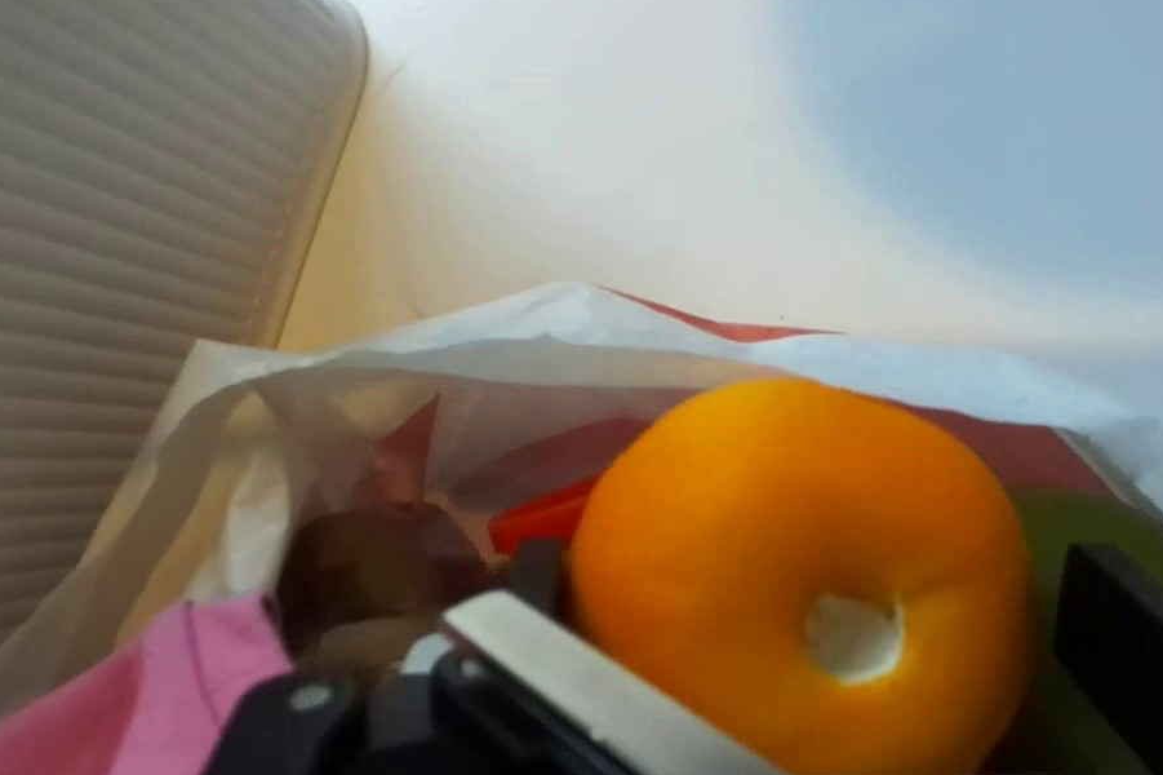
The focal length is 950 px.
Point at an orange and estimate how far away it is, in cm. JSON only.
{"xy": [763, 527], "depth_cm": 13.4}
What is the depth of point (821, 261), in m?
0.24
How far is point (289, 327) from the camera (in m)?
0.27
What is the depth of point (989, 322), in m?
0.23
